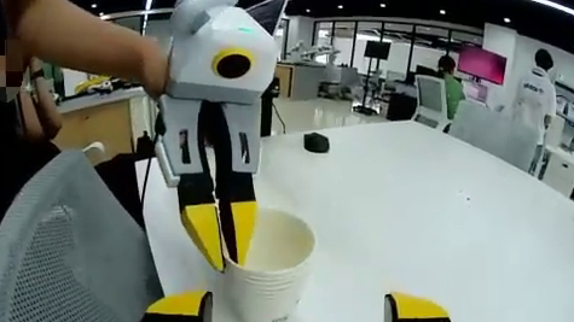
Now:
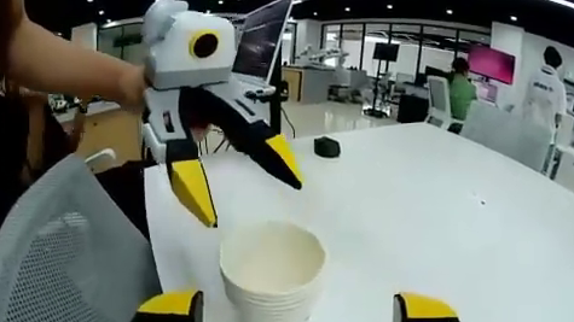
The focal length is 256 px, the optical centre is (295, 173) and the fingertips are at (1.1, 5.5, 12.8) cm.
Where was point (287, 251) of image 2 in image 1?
[279, 235]
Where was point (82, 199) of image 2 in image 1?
[82, 191]
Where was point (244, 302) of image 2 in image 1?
[240, 280]
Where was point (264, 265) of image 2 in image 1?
[259, 248]
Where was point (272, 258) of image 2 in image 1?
[267, 241]
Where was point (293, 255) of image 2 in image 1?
[285, 238]
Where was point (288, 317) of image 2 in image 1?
[280, 298]
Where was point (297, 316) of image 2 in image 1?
[289, 297]
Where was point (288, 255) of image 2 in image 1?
[280, 238]
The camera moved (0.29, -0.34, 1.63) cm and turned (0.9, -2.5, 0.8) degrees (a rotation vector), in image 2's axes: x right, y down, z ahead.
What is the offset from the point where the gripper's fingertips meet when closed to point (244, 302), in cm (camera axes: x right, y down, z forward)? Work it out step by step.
Match in image 1: (240, 280)
Lens distortion: too large to triangulate
Depth by eye ≈ 15.0 cm
Right of the camera ≈ -3.3 cm
Down from the camera ≈ 8.4 cm
Offset = (right, down, depth) - fingertips = (-3.3, 8.4, 15.0) - (1.1, 5.5, 12.8) = (-4.4, 2.9, 2.2) cm
Between the fingers? no
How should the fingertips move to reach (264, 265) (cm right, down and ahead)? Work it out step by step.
Match in image 1: (259, 248)
Lens distortion: too large to triangulate
Depth by eye ≈ 17.8 cm
Right of the camera ≈ -2.3 cm
Down from the camera ≈ 6.8 cm
Offset = (right, down, depth) - fingertips = (-2.3, 6.8, 17.8) - (1.1, 5.5, 12.8) = (-3.4, 1.3, 5.0) cm
Between the fingers? no
